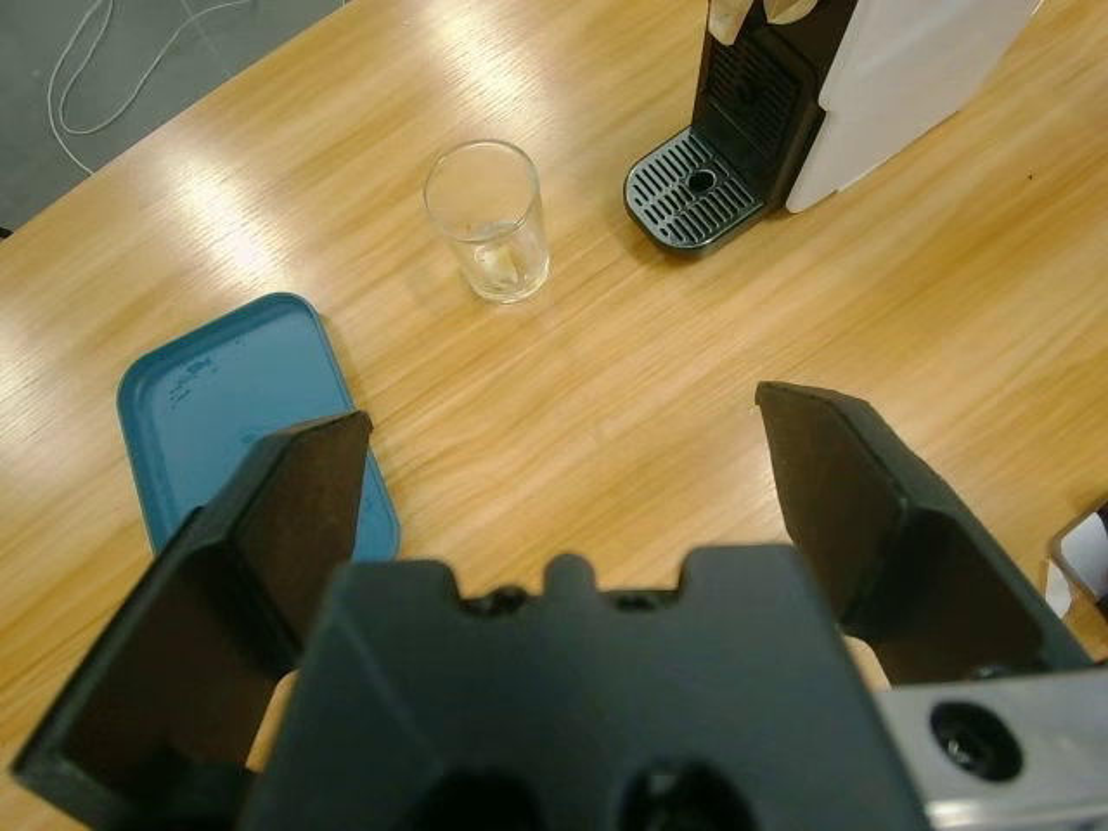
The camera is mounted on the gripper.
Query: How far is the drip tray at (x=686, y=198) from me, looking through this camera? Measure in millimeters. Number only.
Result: 364
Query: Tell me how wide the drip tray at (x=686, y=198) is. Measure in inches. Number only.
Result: 3
